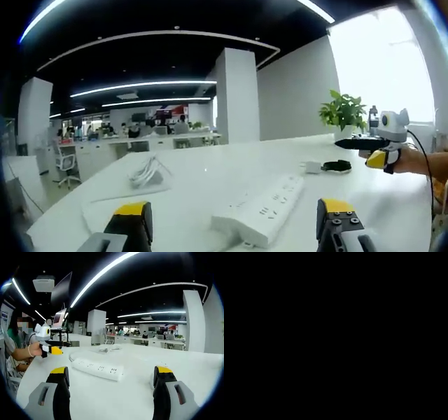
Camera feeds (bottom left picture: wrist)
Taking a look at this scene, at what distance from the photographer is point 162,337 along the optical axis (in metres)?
2.895

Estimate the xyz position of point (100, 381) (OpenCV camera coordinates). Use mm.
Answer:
(-33, 145, 205)

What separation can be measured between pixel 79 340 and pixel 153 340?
2.226 meters

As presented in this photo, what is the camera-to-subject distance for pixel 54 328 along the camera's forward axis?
2.053 ft

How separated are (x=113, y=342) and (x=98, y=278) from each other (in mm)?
2653

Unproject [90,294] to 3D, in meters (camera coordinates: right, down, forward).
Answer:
(-1.051, -2.078, 3.148)

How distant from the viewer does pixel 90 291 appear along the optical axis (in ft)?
9.631

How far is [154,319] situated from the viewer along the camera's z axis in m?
4.470

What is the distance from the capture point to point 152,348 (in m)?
0.758

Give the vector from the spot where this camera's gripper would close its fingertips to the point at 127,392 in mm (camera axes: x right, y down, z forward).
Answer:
(32, 95, 25)

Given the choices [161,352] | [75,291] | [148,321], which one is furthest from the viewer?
[148,321]

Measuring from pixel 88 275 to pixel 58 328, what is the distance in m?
2.226

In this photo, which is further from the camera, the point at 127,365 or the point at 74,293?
the point at 74,293

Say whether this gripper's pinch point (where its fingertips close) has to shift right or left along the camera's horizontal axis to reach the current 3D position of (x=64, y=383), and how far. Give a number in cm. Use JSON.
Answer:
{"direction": "left", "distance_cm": 6.4}

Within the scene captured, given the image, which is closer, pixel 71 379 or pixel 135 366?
pixel 71 379

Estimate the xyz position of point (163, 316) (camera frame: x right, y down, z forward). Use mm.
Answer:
(3553, -1336, 4040)

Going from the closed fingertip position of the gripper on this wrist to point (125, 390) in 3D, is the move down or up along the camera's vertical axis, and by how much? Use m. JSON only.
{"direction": "down", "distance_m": 0.094}

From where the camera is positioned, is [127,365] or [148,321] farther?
[148,321]

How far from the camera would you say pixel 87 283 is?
205.9cm

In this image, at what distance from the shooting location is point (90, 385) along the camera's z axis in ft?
0.585

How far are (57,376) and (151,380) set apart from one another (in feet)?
0.775

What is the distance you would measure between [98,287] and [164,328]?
439.6cm

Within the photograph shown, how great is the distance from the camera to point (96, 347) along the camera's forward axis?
755 mm

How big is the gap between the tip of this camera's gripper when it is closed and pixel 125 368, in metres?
0.201

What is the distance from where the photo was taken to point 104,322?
4719 mm

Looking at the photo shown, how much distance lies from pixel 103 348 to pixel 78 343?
1.709 metres

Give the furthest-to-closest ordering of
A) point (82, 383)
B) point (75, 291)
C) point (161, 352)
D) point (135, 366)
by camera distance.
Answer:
point (75, 291) > point (161, 352) > point (135, 366) > point (82, 383)
